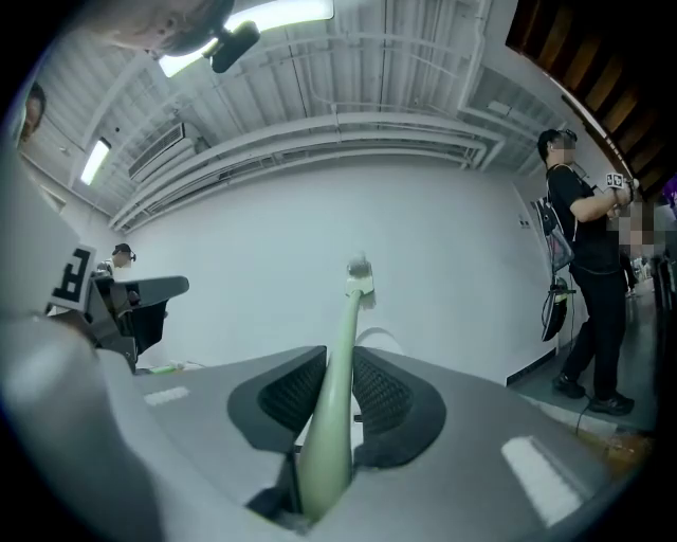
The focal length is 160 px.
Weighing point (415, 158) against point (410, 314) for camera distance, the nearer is point (410, 314).
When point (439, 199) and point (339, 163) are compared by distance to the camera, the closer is point (439, 199).
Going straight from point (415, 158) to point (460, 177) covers 0.53 m.
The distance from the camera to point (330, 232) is 1.22 m.
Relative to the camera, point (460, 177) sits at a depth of 1.32 m.
